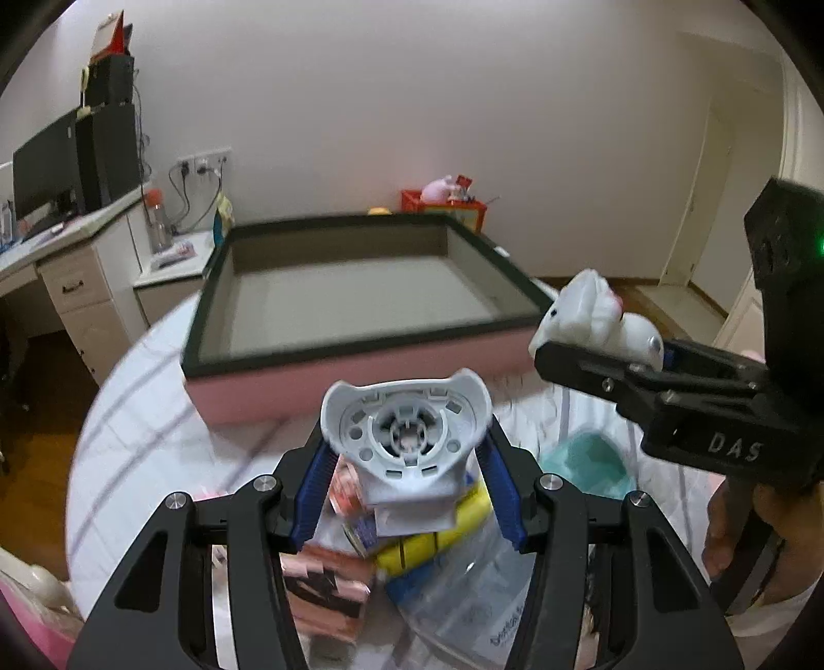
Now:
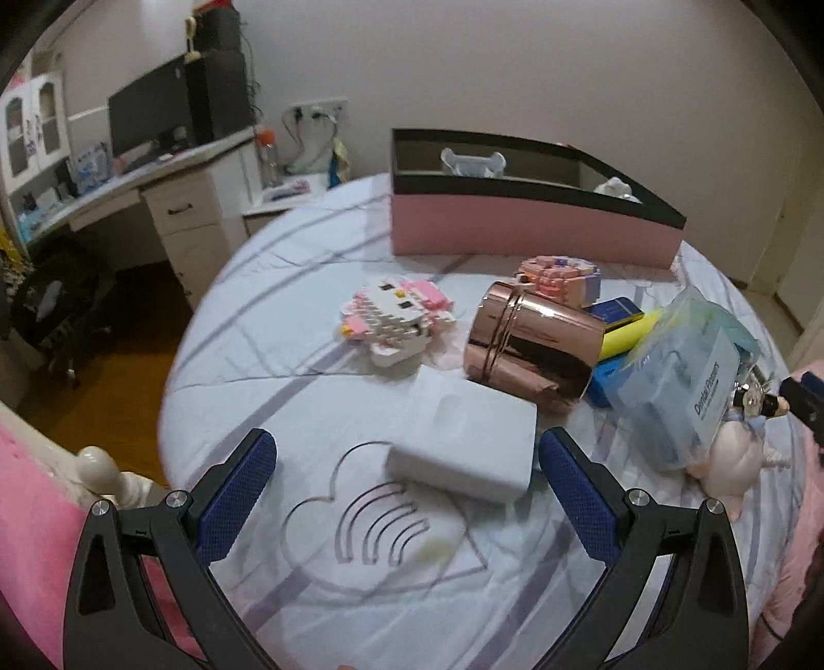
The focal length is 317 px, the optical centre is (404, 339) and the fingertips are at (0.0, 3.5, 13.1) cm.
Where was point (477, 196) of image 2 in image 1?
[280, 367]
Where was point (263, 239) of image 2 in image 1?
[105, 404]
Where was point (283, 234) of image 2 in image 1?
[119, 399]
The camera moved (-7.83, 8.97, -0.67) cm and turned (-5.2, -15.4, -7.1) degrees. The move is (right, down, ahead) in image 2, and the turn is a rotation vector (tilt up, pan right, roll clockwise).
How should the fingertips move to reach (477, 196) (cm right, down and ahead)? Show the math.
In image 1: (280, 367)
Lens distortion: too large to triangulate
Depth ≈ 19.3 cm
Right of the camera ≈ 4.9 cm
Down from the camera ≈ -9.6 cm
From the fingertips = (right, down, depth) - fingertips = (4.9, -9.6, 19.3) - (0.0, 3.5, 13.1) = (4.9, -13.1, 6.2) cm
If I closed now, would that point be between the fingertips? no
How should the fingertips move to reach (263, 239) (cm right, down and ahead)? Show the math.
In image 1: (105, 404)
Lens distortion: too large to triangulate
Depth ≈ 23.5 cm
Right of the camera ≈ -11.6 cm
Down from the camera ≈ -8.2 cm
From the fingertips = (right, down, depth) - fingertips = (-11.6, -8.2, 23.5) - (0.0, 3.5, 13.1) = (-11.6, -11.7, 10.4) cm
If I closed now, would that point be between the fingertips? no
